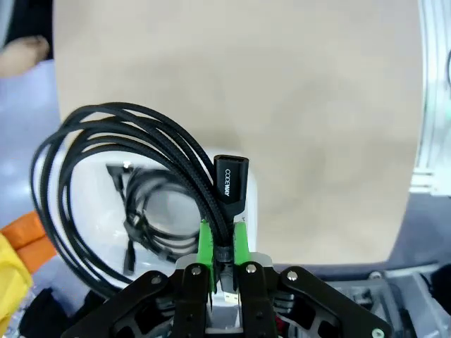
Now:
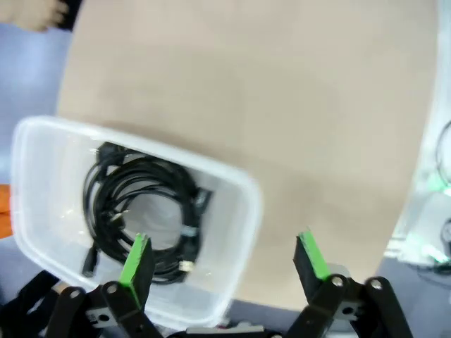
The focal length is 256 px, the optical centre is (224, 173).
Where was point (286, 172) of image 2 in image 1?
[284, 138]
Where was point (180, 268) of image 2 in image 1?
hidden
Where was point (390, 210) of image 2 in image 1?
[402, 152]
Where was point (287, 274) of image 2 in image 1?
[311, 233]
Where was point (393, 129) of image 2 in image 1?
[386, 68]
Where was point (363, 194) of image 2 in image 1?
[369, 142]
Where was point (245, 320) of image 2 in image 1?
hidden
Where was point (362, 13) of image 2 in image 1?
out of view
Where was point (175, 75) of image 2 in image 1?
[153, 75]
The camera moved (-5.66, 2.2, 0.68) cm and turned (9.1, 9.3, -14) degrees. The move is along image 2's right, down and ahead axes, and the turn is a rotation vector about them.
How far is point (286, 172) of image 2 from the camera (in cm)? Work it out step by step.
In image 1: (284, 138)
Lens distortion: small
Corrected for the turn = (284, 138) rotated by (-9.1, -9.3, 14) degrees = (243, 189)
Parallax in x = 243 - 286 = -43 px
Pixels from centre = 243 - 224 = 19 px
Depth = (focal length * move right - pixels from centre * move ahead) / parallax = (256 * (-5.66) - 19 * 0.68) / (-43) = (-1448.96 - 12.92) / (-43) = -1461.88 / (-43) = 34.0 cm
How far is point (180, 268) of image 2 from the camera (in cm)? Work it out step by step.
In image 1: hidden, so can't triangulate
Estimated depth ~ 32.2 cm
